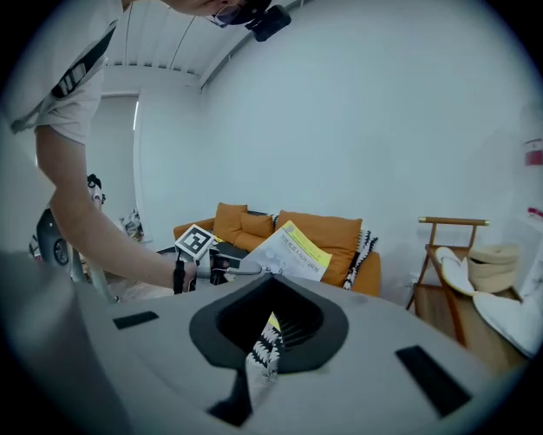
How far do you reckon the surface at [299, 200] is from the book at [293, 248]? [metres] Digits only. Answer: 0.6
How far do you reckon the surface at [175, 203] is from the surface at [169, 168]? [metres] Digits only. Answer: 0.5
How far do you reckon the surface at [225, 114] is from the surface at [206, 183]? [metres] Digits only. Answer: 1.0
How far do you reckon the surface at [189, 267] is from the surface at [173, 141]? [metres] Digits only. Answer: 2.2
